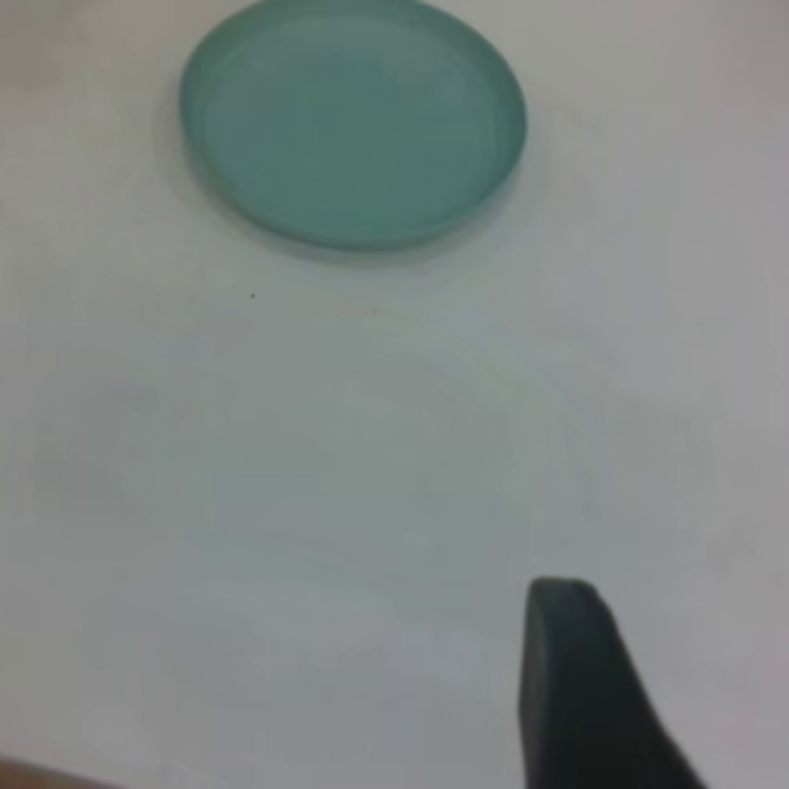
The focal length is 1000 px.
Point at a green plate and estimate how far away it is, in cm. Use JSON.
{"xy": [349, 122], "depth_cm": 59.6}
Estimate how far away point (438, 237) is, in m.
0.56
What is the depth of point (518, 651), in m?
0.45
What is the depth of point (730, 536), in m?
0.48
